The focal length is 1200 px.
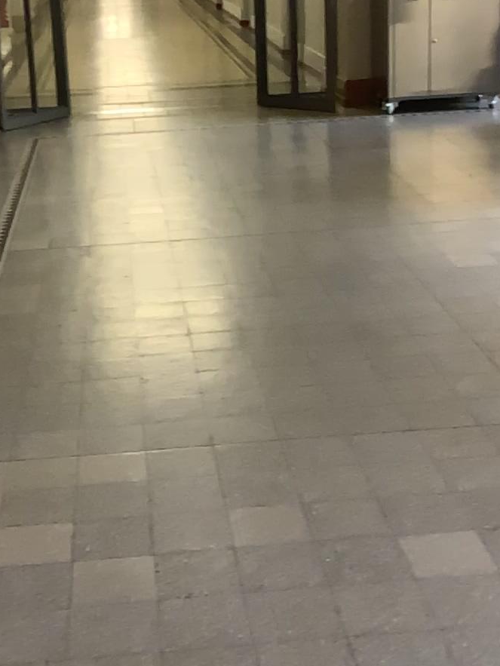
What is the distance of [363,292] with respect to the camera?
486cm

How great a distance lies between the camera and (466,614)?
2.72 meters

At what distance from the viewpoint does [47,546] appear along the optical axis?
120 inches

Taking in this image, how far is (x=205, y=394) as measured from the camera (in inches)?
157

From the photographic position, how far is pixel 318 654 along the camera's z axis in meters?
2.60

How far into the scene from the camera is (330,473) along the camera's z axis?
340 cm

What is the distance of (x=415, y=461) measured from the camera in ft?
11.3
